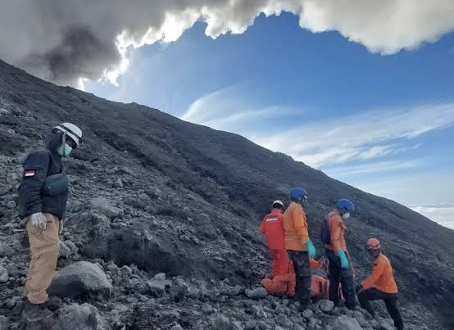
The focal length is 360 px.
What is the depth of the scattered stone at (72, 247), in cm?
598.4
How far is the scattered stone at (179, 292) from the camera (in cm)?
573.6
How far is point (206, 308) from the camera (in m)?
5.387
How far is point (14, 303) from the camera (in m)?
4.271
